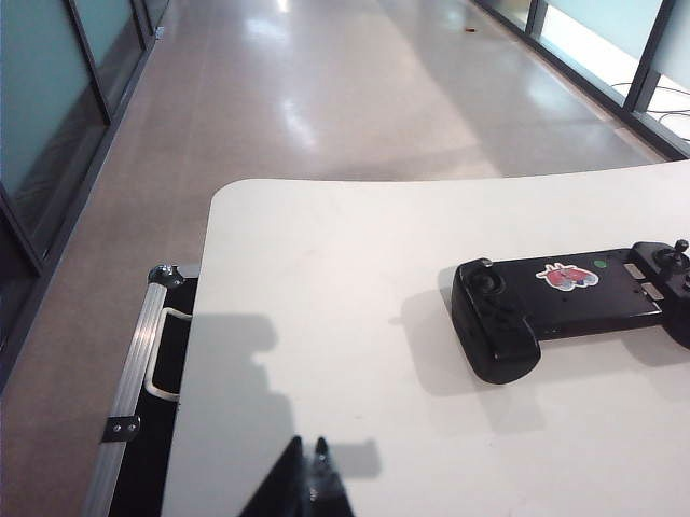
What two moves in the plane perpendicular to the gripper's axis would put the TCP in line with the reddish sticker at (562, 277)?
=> right: 185 mm, down: 139 mm
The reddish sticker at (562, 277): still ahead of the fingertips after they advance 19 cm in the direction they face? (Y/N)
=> Y
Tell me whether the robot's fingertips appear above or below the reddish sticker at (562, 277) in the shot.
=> below
